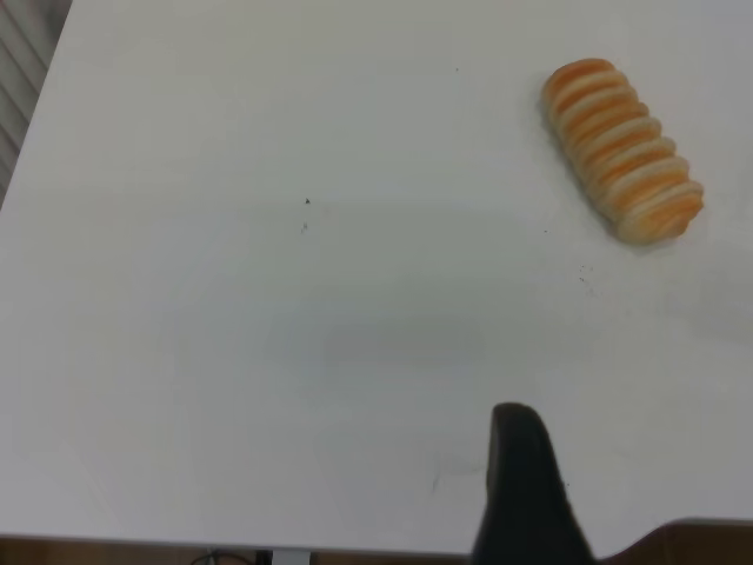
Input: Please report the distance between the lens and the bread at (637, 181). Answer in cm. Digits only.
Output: 43.2
